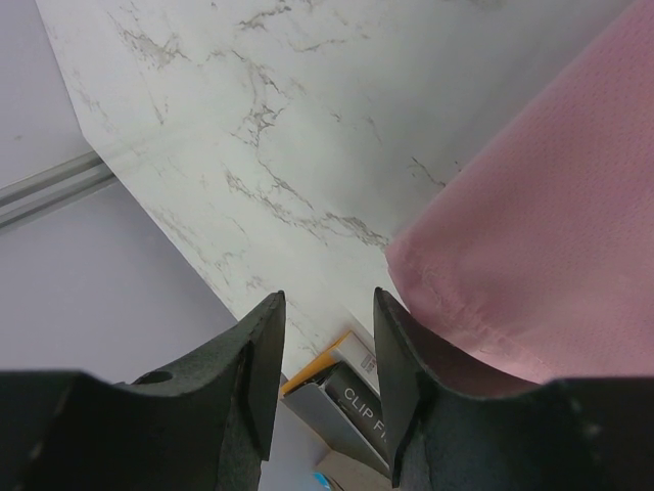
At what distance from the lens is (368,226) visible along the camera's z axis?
0.164 m

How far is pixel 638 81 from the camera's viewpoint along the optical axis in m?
0.077

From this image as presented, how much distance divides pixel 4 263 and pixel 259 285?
0.298 m

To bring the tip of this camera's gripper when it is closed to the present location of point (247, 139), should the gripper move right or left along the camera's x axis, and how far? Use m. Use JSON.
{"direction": "left", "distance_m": 0.039}

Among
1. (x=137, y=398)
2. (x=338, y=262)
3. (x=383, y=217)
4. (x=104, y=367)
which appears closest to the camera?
(x=137, y=398)

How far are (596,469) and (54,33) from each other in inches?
16.14

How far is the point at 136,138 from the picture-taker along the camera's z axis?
1.016 feet

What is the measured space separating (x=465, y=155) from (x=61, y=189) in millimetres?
464

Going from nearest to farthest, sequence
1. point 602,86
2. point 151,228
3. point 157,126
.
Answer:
point 602,86
point 157,126
point 151,228

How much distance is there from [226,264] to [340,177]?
0.618 ft

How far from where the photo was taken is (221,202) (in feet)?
0.847

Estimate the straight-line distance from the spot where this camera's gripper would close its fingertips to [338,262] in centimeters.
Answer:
4.8

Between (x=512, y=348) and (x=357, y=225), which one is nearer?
(x=512, y=348)

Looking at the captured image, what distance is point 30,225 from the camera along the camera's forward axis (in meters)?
0.425

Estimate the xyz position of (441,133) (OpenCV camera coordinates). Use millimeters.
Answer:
(32, -33, 116)

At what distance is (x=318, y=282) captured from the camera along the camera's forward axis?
22.3 cm

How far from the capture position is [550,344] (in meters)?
0.123

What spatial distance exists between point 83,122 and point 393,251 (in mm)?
385

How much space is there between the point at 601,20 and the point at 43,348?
0.470 m

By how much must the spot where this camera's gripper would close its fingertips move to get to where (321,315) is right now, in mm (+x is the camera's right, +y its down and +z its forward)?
(-5, 23, 95)

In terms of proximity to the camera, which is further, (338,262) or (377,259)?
(338,262)

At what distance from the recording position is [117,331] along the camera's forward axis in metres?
0.406

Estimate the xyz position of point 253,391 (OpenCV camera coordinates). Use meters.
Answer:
(-0.017, 0.032, 0.088)

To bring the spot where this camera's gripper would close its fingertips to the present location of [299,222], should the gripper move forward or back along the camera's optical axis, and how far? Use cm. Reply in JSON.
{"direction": "forward", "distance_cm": 5.2}

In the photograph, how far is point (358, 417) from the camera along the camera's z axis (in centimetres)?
19.9

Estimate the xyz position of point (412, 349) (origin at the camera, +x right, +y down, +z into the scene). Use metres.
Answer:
(0.018, 0.023, 0.088)

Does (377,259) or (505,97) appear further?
(377,259)
